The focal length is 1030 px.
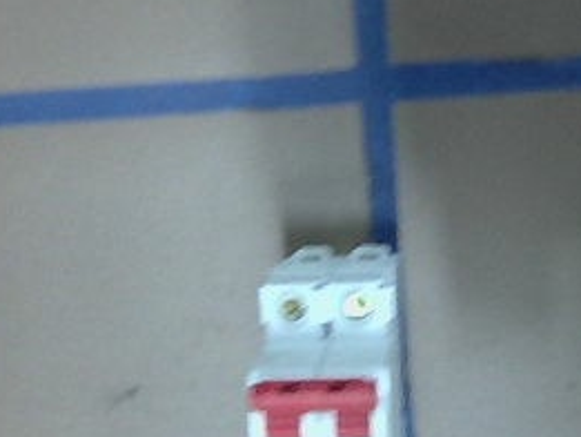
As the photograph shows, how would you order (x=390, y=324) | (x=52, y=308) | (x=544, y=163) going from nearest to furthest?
1. (x=390, y=324)
2. (x=544, y=163)
3. (x=52, y=308)

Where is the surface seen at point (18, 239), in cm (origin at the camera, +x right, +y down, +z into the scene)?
(-8.1, 0.7, 32.8)

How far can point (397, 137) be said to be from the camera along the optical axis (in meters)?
0.31

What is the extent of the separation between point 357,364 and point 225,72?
99 millimetres

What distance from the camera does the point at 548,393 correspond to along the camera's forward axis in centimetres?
31.7

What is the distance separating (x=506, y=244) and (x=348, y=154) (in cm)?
5.5

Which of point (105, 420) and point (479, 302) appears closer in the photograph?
point (479, 302)

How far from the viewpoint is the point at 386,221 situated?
0.31 m

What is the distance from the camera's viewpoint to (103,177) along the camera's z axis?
0.32 meters

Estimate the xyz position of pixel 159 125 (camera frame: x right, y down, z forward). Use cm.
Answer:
(-3.8, -2.7, 31.6)

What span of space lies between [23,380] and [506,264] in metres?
0.15

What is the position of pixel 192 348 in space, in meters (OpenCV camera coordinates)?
(-0.030, 0.041, 0.328)

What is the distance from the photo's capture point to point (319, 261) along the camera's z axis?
300 millimetres

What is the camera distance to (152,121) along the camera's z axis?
12.45 inches

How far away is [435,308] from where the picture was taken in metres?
0.32

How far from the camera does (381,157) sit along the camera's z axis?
309 mm

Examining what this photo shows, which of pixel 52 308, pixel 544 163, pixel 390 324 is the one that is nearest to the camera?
pixel 390 324

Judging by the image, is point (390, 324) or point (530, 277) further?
point (530, 277)

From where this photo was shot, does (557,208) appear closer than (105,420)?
Yes

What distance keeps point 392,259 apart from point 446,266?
20mm

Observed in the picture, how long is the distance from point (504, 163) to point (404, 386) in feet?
0.25

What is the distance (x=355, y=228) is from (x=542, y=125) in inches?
2.54

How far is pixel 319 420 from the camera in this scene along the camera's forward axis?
25.9cm
